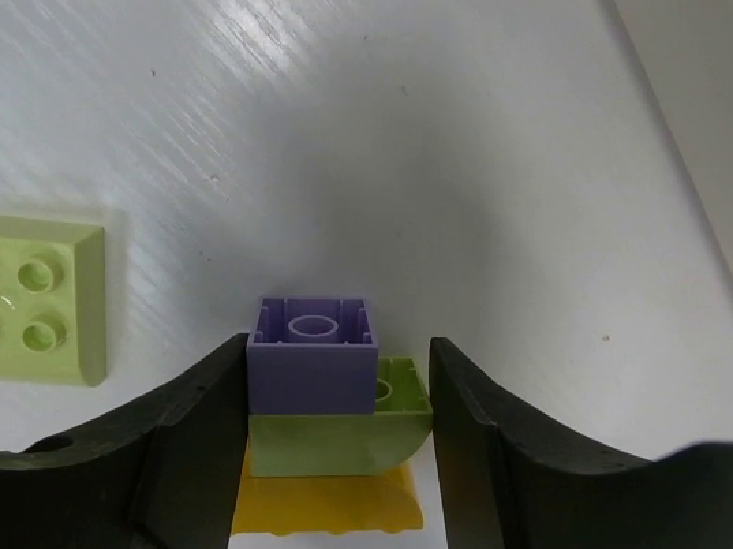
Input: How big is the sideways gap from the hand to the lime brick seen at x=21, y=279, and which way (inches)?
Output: left: 3.0
